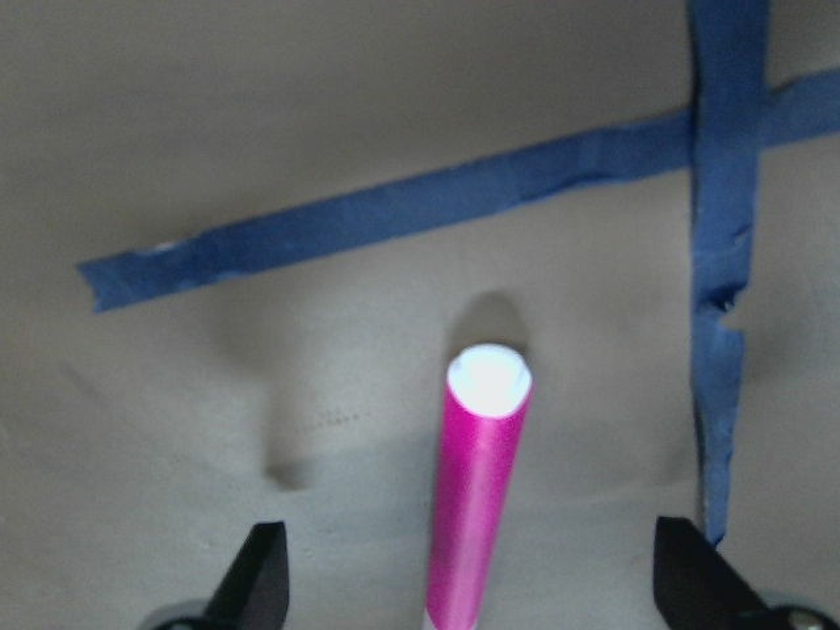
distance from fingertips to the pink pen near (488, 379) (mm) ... 71
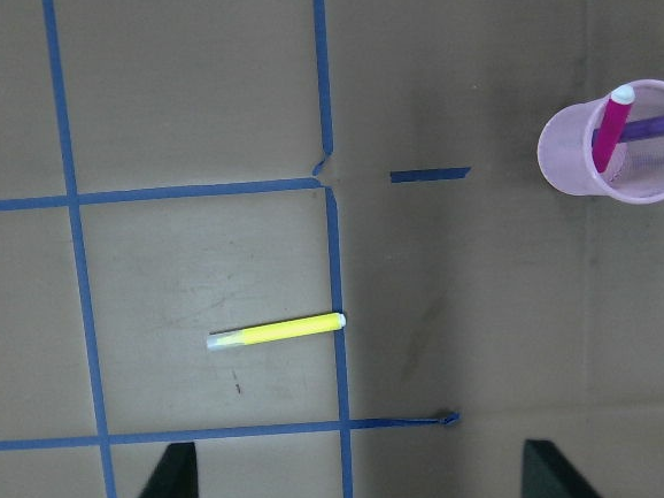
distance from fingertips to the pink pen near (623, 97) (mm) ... 335
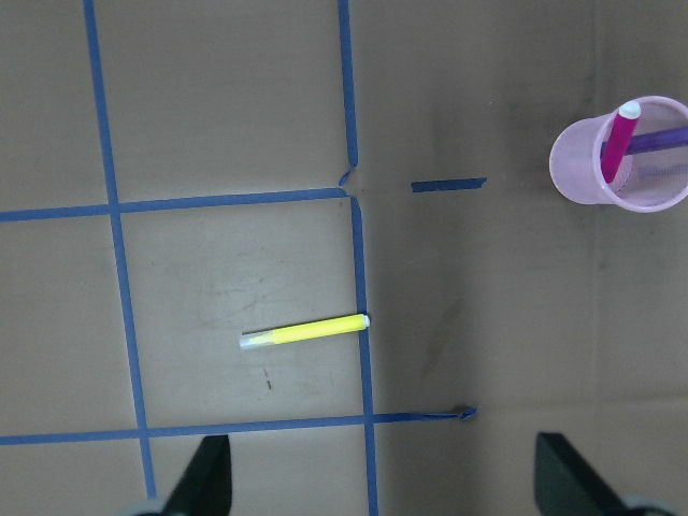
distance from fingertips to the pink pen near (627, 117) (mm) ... 333
